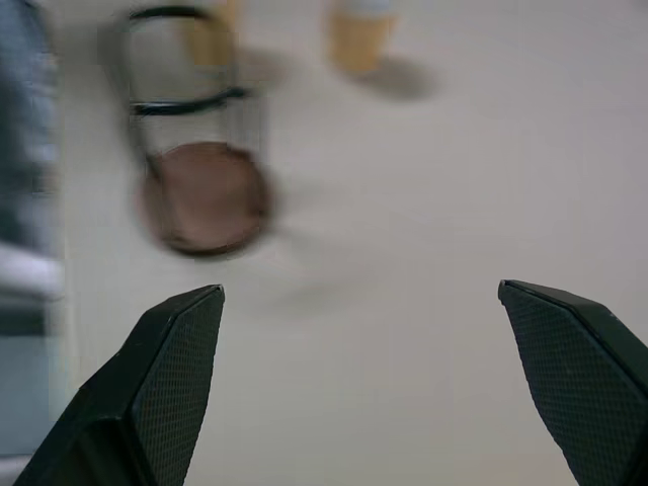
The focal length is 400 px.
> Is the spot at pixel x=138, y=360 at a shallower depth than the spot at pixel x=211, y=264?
yep
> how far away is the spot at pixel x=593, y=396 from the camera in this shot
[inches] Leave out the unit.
3
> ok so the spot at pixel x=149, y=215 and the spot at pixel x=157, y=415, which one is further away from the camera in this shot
spot at pixel x=149, y=215
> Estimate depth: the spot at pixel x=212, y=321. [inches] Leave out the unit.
4
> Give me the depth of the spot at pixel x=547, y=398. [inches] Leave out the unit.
3
